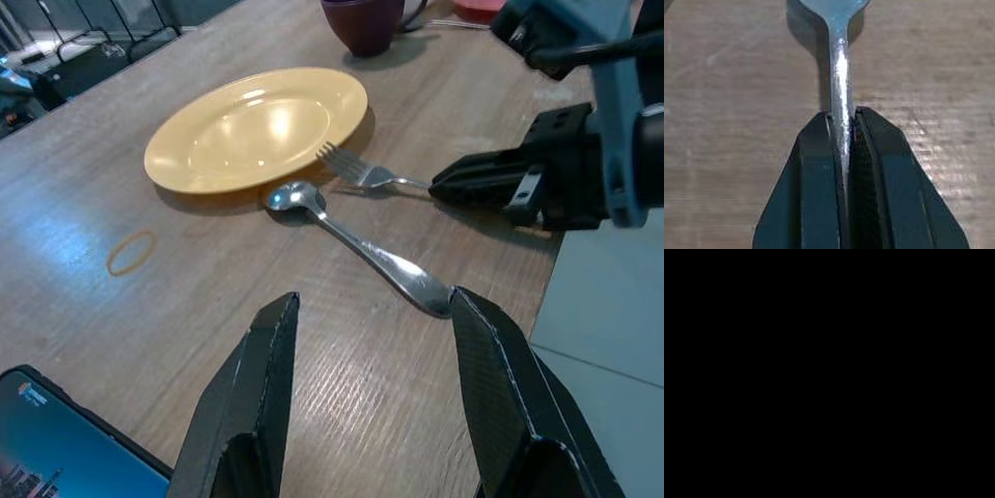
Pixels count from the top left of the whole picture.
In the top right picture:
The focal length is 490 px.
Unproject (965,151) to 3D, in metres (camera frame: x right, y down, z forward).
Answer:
(0.032, 0.006, 0.118)

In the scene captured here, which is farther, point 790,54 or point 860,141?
point 790,54

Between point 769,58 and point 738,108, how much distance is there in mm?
17

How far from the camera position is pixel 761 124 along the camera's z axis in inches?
4.71

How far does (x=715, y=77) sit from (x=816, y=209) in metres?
0.062

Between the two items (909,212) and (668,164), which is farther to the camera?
(668,164)

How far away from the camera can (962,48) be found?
131mm

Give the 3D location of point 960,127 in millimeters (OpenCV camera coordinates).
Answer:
(31, 0, 121)

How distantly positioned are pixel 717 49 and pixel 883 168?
0.065 m

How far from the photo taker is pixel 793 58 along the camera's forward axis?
0.128 metres

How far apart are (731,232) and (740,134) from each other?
0.076 feet

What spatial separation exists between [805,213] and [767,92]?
5.5cm

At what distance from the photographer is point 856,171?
8.9 centimetres

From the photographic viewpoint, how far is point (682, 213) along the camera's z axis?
0.360 ft

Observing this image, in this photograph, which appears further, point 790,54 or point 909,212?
point 790,54

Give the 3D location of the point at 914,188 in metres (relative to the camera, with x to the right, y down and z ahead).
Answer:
(0.013, 0.010, 0.080)

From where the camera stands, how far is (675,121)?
4.66 inches

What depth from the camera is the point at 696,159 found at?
0.376ft

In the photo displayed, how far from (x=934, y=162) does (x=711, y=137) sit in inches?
2.10

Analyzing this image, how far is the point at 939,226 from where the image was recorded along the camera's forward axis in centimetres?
7.7

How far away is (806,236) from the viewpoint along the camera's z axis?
0.071 metres
